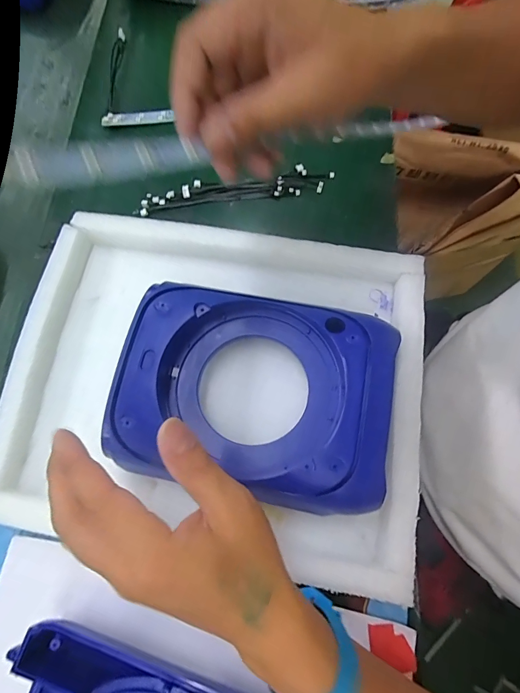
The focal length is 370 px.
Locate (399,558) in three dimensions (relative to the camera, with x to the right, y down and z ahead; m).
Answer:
(0.103, 0.156, 0.272)

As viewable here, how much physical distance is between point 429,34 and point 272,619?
0.35 meters

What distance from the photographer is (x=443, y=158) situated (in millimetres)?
732

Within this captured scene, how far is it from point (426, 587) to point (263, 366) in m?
0.33

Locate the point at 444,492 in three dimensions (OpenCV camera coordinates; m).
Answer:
(0.188, 0.150, 0.377)

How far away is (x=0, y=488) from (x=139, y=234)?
259 millimetres

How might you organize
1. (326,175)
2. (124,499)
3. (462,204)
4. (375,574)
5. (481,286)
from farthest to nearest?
(481,286) → (462,204) → (326,175) → (375,574) → (124,499)

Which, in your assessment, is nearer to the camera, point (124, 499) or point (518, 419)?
point (124, 499)

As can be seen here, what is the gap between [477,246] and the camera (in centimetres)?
83.6

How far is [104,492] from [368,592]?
20.5cm

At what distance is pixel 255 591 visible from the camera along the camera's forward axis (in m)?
0.20

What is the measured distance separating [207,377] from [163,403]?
4.9cm

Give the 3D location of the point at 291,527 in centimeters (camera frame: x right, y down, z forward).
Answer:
(2.6, 14.9, 30.4)

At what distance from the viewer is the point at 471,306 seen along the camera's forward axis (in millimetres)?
1108

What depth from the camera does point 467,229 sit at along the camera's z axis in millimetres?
770

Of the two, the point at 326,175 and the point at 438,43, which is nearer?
the point at 438,43

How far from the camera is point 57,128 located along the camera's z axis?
0.49 m

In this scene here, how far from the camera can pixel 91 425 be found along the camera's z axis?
361 millimetres

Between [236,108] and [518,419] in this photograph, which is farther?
[518,419]

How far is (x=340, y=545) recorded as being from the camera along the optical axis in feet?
0.98

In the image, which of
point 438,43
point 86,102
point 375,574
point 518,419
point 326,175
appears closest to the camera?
point 438,43

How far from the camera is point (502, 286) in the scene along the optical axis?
3.506ft

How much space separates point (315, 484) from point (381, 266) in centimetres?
21.1
